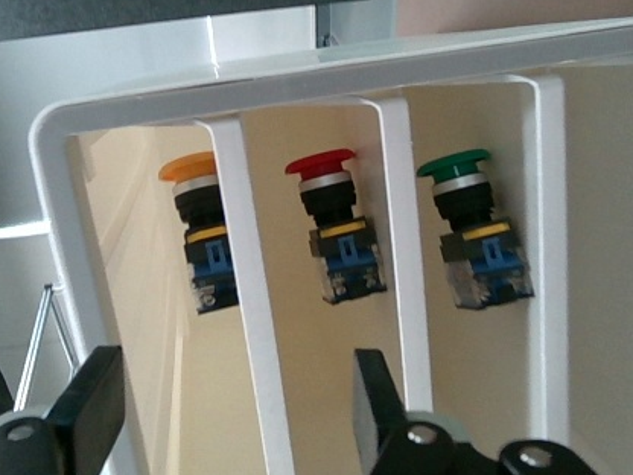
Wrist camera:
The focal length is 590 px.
| alignment offset from the gripper axis to the button at pixel (195, 219) | left 0.028 m, up 0.027 m |
| gripper approach offset of the button at pixel (195, 219) | 0.130 m |
